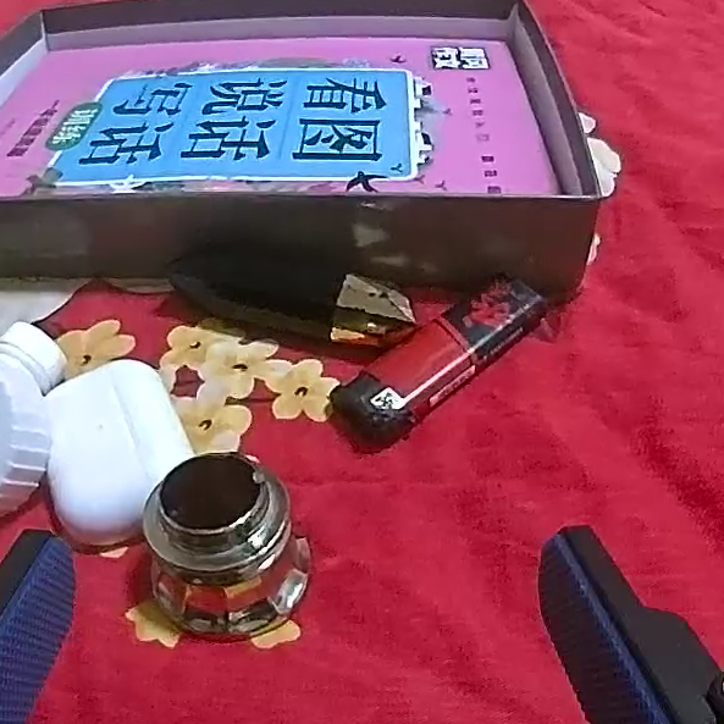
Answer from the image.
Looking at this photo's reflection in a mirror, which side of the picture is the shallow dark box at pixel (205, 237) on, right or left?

right

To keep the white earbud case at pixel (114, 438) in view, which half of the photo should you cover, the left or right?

right

